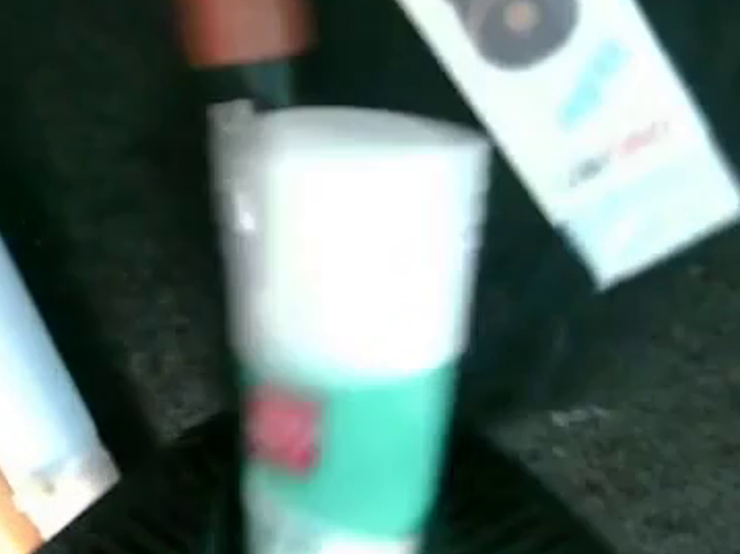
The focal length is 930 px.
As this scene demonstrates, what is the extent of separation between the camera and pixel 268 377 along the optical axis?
0.103 metres

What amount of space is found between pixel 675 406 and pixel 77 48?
0.297ft

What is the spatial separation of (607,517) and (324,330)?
6.0 cm

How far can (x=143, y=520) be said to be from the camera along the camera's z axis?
0.348 feet

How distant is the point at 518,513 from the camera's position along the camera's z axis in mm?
108

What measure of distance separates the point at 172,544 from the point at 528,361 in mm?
53

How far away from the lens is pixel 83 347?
0.431 feet

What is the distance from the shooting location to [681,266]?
0.120 metres

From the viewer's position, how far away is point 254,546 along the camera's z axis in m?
0.114

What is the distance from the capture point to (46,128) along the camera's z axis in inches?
4.65

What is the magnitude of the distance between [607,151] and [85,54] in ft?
0.212

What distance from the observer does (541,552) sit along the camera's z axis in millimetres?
101

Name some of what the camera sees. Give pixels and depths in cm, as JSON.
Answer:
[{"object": "white-and-green tube", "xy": [353, 285], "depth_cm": 9.9}]

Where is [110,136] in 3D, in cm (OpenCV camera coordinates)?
(-3.3, -1.8, 11.8)

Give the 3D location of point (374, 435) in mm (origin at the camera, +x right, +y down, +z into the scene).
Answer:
(0, 18, 104)
